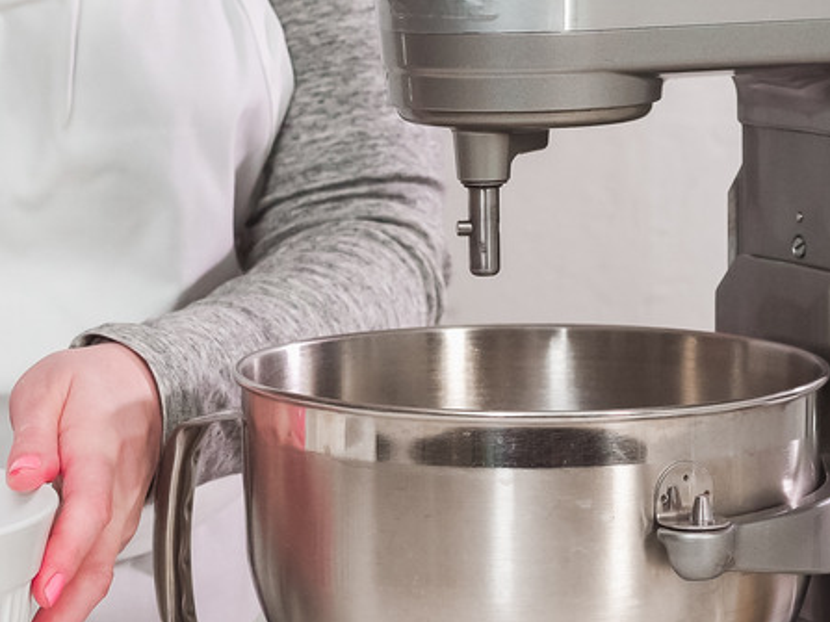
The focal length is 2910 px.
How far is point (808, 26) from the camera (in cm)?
120.8
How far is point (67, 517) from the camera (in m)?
1.24
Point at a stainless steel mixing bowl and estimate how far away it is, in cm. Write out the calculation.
Location: (509, 537)
Edges: (164, 537), (799, 576)
Span in the image = √((799 - 164)² + (576 - 537)²) = 636 px
True span ≈ 25.7 cm
Distance from the camera = focal length × true span / span in the image = 2910 × 25.7 / 636 = 117.6 cm
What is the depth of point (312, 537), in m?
1.19
